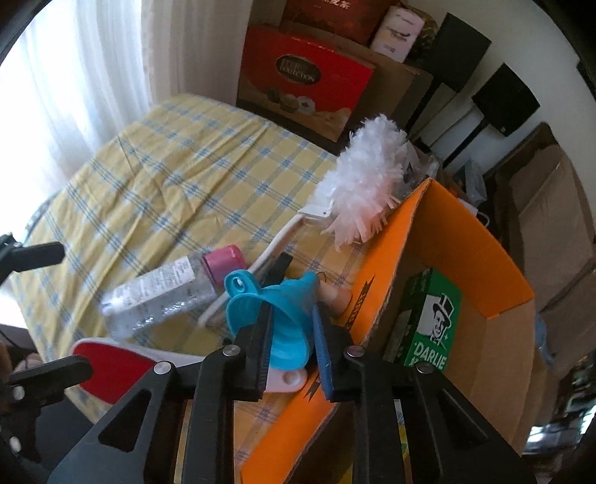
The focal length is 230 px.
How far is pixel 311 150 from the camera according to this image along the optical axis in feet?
0.892

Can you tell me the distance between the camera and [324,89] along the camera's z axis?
1.435 feet

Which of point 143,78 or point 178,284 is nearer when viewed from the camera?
point 178,284

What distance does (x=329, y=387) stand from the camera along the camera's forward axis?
67 mm

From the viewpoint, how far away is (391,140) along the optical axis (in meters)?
0.221

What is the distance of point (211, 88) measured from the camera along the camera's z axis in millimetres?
393

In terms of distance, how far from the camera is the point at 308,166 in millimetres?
260

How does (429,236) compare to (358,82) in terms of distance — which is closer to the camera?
(429,236)

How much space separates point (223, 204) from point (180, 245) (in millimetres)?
59

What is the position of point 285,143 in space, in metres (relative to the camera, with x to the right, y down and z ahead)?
(-0.008, -0.130, 0.266)

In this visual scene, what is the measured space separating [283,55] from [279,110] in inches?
6.46

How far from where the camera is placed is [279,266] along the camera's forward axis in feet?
0.559

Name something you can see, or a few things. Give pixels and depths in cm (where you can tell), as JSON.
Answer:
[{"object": "green toothpaste carton", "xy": [428, 323], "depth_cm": 16.5}, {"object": "orange box", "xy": [477, 242], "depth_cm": 17.9}, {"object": "blue funnel", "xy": [275, 316]}]

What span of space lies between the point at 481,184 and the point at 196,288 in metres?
0.957

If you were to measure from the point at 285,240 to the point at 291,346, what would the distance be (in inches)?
3.55

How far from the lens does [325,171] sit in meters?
0.262

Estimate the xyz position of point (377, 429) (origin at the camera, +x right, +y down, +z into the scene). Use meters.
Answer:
(0.023, 0.048, 0.043)

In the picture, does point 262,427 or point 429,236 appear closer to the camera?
point 262,427
